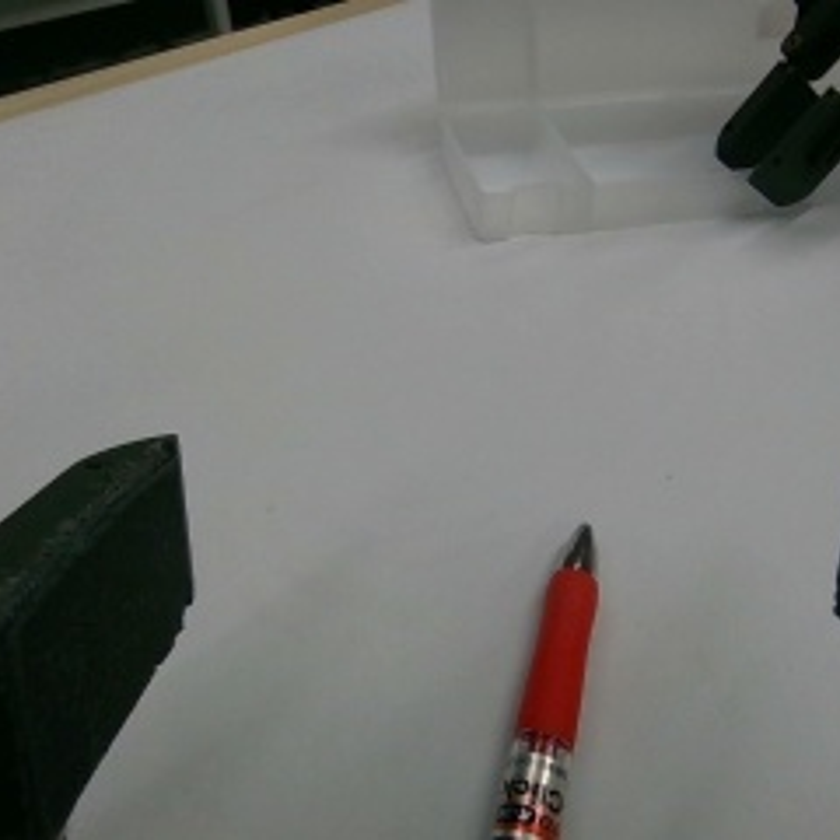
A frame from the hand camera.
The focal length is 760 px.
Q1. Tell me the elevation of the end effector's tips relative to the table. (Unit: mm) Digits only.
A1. 73

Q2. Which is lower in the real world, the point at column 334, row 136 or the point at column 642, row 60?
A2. point at column 334, row 136

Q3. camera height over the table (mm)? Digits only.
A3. 159

